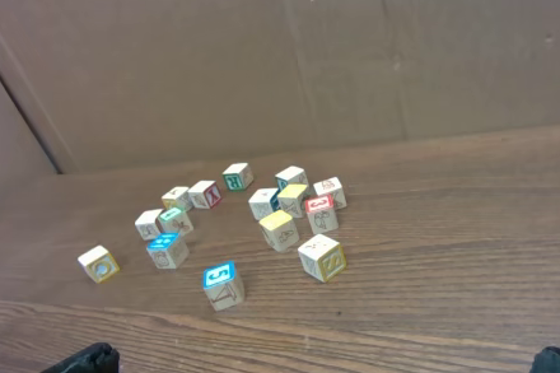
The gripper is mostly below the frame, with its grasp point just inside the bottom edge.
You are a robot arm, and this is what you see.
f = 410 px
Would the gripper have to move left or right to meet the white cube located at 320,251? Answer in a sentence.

Relative to the end effector, the white cube located at 320,251 falls on the left.

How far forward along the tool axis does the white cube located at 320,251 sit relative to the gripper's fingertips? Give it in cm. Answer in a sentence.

Measured along the approach axis, the fingertips are short of the white cube located at 320,251 by 27.0 centimetres.

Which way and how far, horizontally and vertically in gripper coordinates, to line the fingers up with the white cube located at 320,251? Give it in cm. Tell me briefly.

Go 1.6 centimetres to the left and 12.1 centimetres down.

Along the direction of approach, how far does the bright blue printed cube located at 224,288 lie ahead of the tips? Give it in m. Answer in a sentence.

To be level with the bright blue printed cube located at 224,288, the gripper must still advance 0.254 metres.

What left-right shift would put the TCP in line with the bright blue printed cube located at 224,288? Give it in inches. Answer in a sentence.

Lining my fingers up with the bright blue printed cube located at 224,288 takes a sideways move of 4.2 inches to the left.

